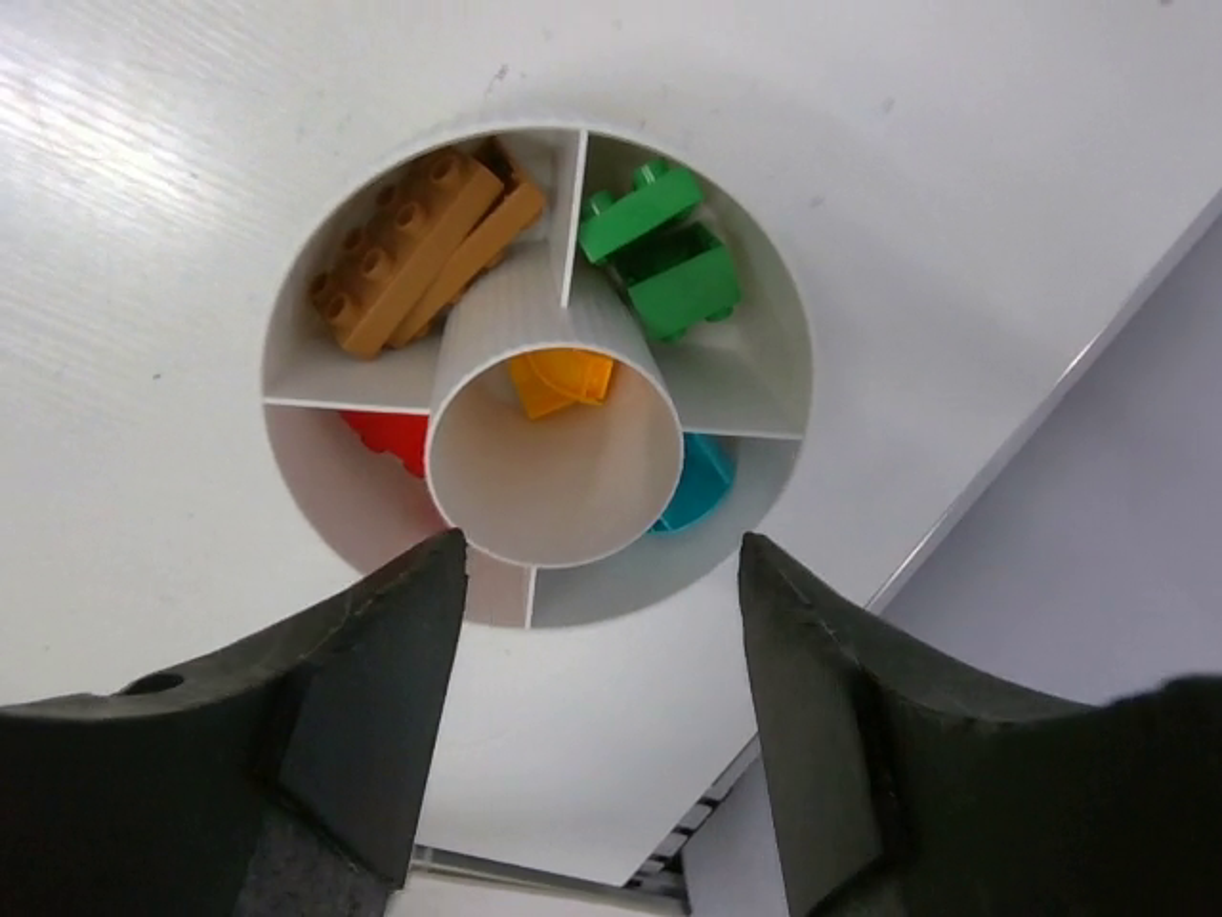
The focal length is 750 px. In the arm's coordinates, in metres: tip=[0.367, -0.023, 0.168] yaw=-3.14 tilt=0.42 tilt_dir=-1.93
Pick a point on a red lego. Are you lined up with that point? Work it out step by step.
Red lego: pixel (388, 438)
Going straight down, the gripper lands at: (560, 353)
Offset right in the image ≈ -0.055 m
Offset up in the image ≈ -0.019 m
Image right, in the arm's axes = (cos(yaw), sin(yaw)) = (cos(-3.14), sin(-3.14)) = (-1.000, -0.002)
Image up, in the arm's axes = (-sin(yaw), cos(yaw)) = (0.002, -1.000)
Move = offset right * image right + offset up * image up = -0.055 * (-1.000, -0.002) + (-0.019) * (0.002, -1.000) = (0.055, 0.019) m
Target = tip + move = (0.367, -0.023) + (0.055, 0.019) = (0.422, -0.004) m
Distance to move = sqrt(0.055^2 + 0.019^2) = 0.058 m
Lined up (within 0.02 m)? 0.058 >= 0.02, so no
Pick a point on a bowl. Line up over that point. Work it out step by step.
Bowl: pixel (590, 589)
Going straight down, the gripper lands at: (560, 353)
Offset right in the image ≈ 0.005 m
Offset up in the image ≈ -0.070 m
Image right, in the arm's axes = (cos(yaw), sin(yaw)) = (cos(-3.14), sin(-3.14)) = (-1.000, -0.002)
Image up, in the arm's axes = (-sin(yaw), cos(yaw)) = (0.002, -1.000)
Move = offset right * image right + offset up * image up = 0.005 * (-1.000, -0.002) + (-0.070) * (0.002, -1.000) = (-0.005, 0.070) m
Target = tip + move = (0.367, -0.023) + (-0.005, 0.070) = (0.362, 0.047) m
Distance to move = sqrt((-0.005)^2 + 0.070^2) = 0.070 m
Lined up before moving (within 0.02 m)? 0.070 >= 0.02, so no
